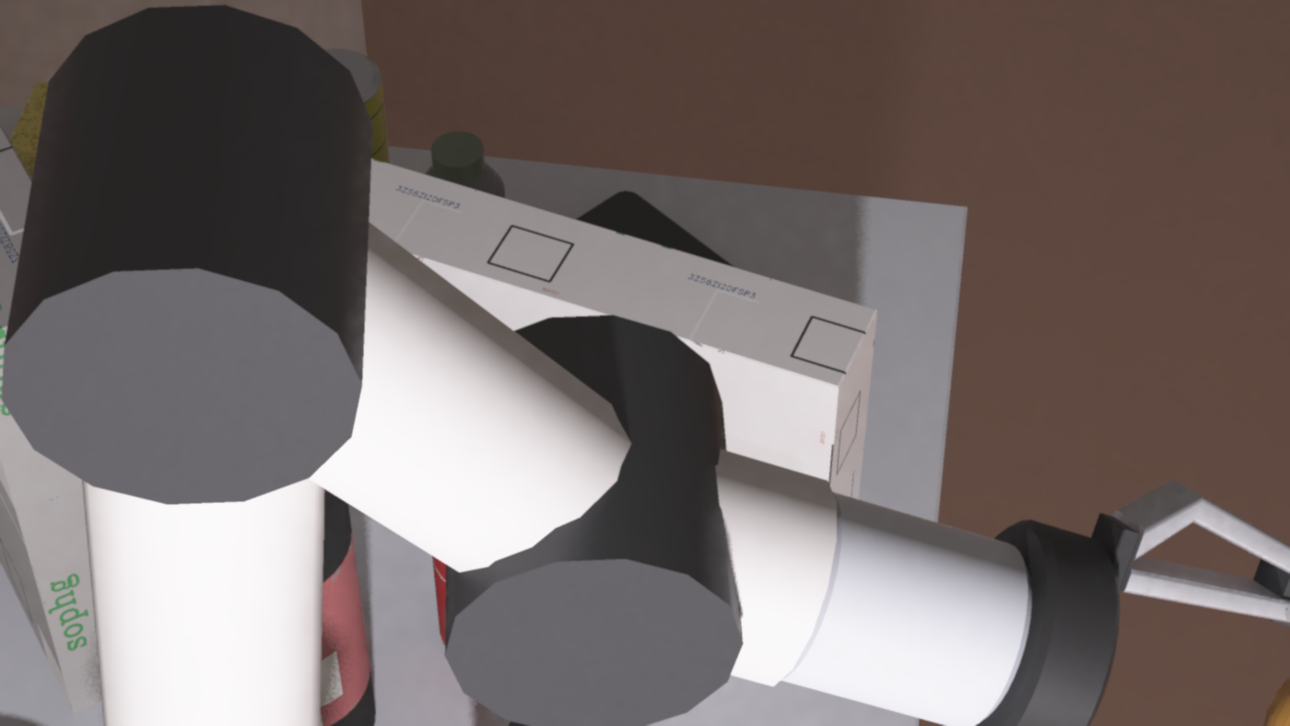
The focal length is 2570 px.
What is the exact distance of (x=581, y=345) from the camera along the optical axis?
2.630 ft

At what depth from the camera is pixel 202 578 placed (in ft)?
2.381

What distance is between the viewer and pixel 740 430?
127.6cm

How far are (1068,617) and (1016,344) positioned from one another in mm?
1786

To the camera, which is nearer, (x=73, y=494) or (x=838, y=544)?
(x=838, y=544)

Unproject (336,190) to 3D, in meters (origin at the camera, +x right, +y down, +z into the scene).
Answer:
(-0.080, -0.045, 0.663)

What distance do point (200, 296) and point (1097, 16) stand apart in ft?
7.900

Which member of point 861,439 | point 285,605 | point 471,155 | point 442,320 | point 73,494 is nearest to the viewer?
point 442,320

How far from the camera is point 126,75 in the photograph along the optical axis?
0.663 meters

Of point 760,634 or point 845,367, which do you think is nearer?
point 760,634

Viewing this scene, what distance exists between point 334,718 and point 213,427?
64.1 cm

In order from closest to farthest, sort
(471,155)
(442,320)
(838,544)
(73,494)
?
(442,320)
(838,544)
(73,494)
(471,155)

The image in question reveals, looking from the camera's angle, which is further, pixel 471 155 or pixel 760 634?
pixel 471 155

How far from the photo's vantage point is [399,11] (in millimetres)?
2919

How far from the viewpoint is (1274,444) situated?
97.90 inches

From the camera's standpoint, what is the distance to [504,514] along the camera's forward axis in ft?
2.426

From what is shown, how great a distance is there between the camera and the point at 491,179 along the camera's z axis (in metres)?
1.474

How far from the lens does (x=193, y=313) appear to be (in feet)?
2.048

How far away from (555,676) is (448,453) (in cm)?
10.4

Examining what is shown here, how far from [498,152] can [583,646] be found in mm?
2015

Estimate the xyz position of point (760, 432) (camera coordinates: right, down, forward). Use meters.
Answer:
(0.057, 0.034, 1.271)

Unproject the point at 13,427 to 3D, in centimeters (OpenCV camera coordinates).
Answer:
(-28.7, 2.9, 116.7)

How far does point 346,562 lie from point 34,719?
0.746 feet
